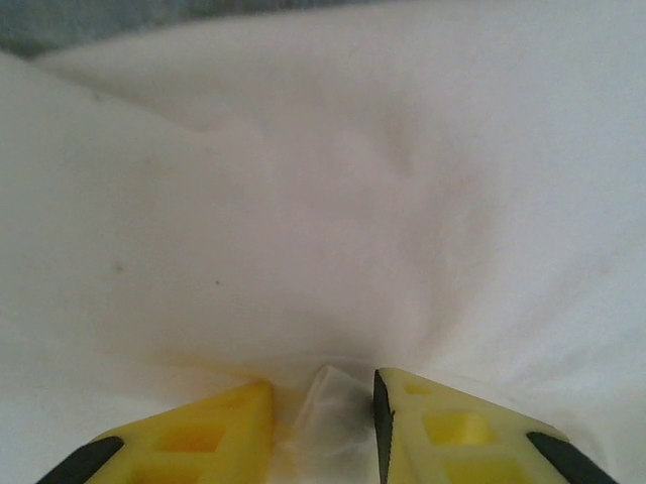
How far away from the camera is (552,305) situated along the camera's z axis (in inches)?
4.52

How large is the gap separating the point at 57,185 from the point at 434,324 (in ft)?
0.331

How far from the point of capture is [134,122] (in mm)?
82

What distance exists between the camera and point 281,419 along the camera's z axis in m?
0.106

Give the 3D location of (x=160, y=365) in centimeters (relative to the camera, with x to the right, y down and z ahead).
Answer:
(-4.3, 3.4, 10.9)

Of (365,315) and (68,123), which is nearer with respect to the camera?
(68,123)

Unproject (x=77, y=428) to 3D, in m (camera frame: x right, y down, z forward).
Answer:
(-0.072, 0.055, 0.117)

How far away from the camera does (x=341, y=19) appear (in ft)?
0.260

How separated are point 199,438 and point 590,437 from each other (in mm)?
144

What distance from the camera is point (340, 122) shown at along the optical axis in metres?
0.087

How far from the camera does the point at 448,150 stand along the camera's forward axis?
0.093 metres

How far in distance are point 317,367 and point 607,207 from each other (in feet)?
0.287

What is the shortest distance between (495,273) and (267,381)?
6.8cm

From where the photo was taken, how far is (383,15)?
0.261 ft

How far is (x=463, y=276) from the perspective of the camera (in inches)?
4.24

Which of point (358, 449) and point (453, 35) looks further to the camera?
point (358, 449)

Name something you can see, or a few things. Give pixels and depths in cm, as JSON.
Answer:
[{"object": "off-white shirt", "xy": [323, 202], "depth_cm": 9.4}]
